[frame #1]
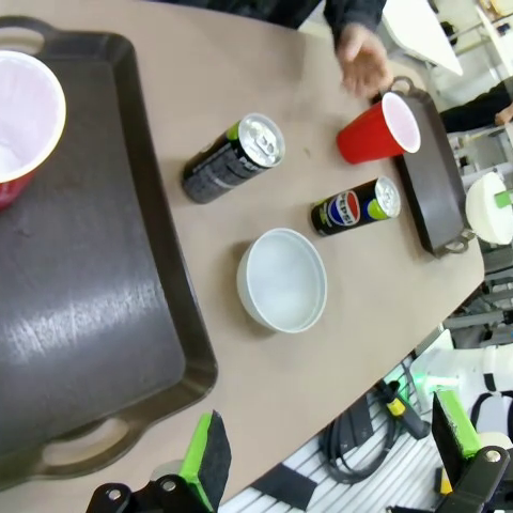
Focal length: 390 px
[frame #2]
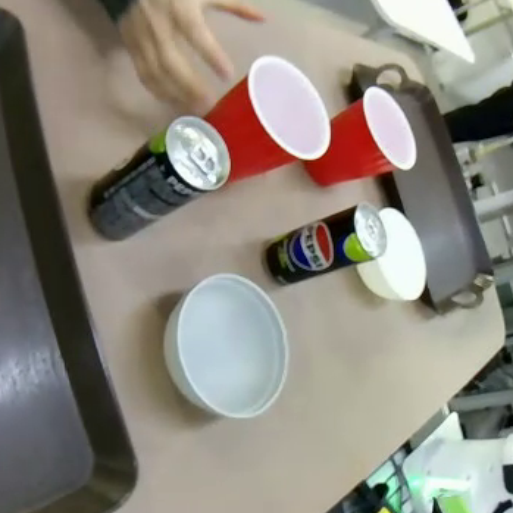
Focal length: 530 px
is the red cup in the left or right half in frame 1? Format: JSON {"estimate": "right"}
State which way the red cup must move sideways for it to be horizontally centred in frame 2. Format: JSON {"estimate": "left"}
